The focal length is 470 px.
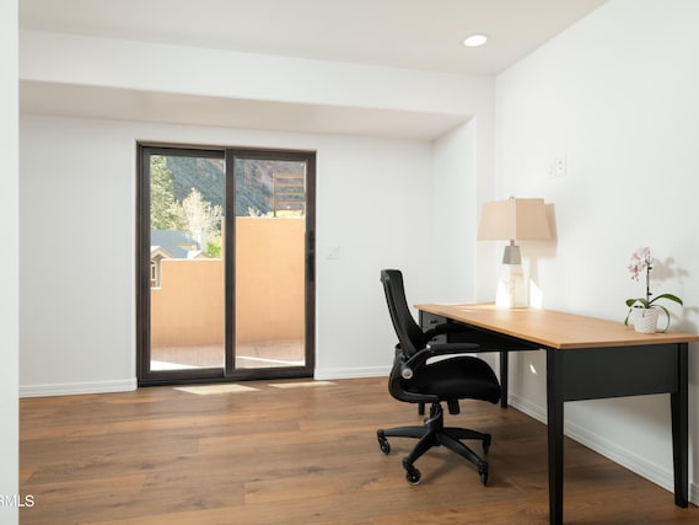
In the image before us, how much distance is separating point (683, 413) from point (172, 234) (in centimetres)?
352

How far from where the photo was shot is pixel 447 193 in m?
3.96

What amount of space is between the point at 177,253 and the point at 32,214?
1.07m

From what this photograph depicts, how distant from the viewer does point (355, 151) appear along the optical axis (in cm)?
408

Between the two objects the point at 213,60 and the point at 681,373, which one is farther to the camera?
the point at 213,60

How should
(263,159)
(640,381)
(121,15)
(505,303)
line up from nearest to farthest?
(640,381)
(121,15)
(505,303)
(263,159)

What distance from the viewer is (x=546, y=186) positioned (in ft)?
9.97

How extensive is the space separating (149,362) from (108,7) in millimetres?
2578

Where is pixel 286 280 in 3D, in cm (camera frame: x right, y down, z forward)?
(-55, 16, 409)

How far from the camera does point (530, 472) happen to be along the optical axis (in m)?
2.33

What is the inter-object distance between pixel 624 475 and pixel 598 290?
925 millimetres

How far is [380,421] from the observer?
3035 mm

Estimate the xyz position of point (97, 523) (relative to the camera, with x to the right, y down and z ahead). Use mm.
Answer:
(-1008, 1042, 1861)

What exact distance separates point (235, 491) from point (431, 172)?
3088 mm

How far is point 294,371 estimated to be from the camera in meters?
4.09

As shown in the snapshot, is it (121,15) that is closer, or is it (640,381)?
(640,381)

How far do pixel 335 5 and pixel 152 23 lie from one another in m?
1.09

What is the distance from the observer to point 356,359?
412 cm

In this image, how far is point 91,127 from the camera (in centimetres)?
354

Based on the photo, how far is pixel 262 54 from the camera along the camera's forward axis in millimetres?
3150

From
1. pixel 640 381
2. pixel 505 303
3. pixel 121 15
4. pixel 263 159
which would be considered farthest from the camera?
pixel 263 159

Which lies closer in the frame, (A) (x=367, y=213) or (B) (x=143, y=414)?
(B) (x=143, y=414)

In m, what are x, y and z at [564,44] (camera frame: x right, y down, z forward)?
(1.29, -1.31, 2.86)
